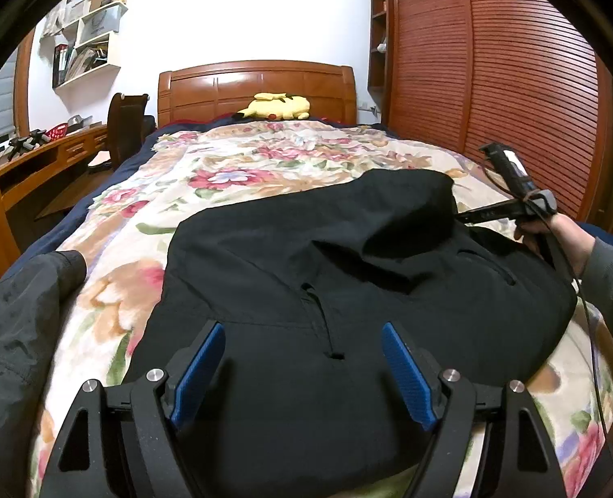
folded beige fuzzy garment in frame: No
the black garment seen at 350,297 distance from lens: 0.175 meters
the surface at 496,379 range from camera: 0.113 meters
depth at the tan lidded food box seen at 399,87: No tan lidded food box visible
